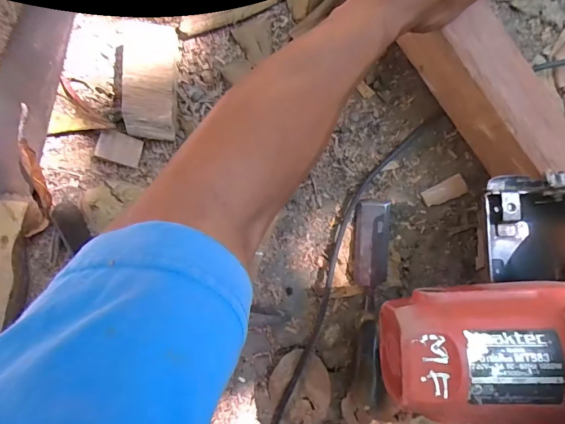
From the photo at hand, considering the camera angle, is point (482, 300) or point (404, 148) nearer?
point (482, 300)

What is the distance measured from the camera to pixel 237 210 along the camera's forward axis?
169 mm

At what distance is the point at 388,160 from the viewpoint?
406 millimetres

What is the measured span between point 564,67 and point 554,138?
14.8 cm

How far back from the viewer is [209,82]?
0.400 meters

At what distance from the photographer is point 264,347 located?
435 mm

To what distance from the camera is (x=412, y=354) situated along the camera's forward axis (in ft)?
0.770

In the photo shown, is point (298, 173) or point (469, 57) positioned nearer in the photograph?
point (298, 173)

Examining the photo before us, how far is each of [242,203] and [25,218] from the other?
340 mm

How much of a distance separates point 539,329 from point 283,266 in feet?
0.842

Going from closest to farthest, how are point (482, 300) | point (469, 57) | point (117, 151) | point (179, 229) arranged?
point (179, 229) < point (482, 300) < point (469, 57) < point (117, 151)

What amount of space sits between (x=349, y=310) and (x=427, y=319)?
0.653 ft

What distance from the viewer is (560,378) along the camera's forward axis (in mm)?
222

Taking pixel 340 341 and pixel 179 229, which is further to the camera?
pixel 340 341

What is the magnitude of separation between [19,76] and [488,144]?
19.88 inches

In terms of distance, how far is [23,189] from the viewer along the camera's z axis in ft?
1.299

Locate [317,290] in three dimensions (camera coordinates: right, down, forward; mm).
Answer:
(43, 96, 431)

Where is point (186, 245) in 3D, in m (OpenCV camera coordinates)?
(-0.039, 0.014, 0.143)

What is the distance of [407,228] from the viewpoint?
42.0cm

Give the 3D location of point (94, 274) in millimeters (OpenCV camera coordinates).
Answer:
(-70, 24, 132)

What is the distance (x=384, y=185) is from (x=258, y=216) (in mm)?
263

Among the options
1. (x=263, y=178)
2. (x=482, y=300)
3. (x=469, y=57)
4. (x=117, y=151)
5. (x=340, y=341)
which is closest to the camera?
(x=263, y=178)

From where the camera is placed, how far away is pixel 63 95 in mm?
389
